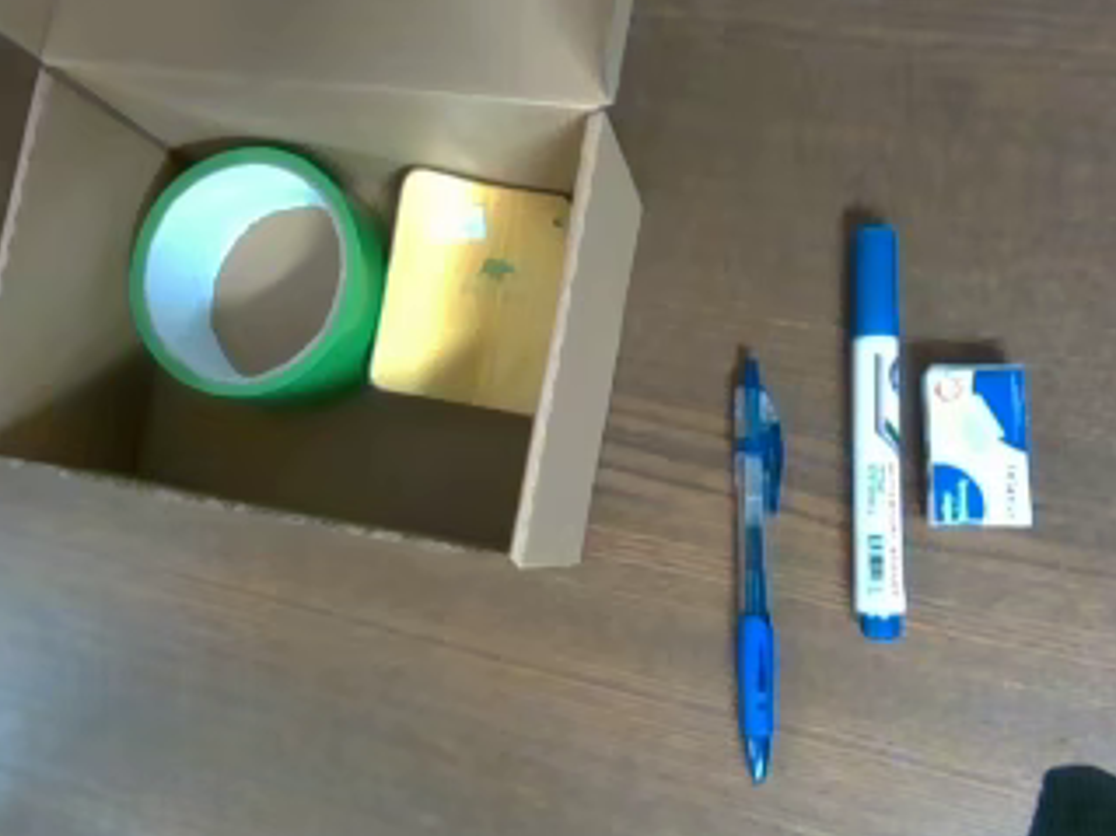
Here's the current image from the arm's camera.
Operator: Now find how far the blue pen at pixel column 760, row 452 is from the tape roll at pixel column 257, row 183.
Robot: ~8.2 inches
Operator: Checking: how far is the tape roll from my camera right now?
Robot: ~16.7 inches
Operator: Edge to edge, how wide is the tape roll?
Robot: ~3.7 inches
Operator: From where this photo was taken, how far away is the blue pen at pixel column 760, row 452?
Robot: ~15.6 inches
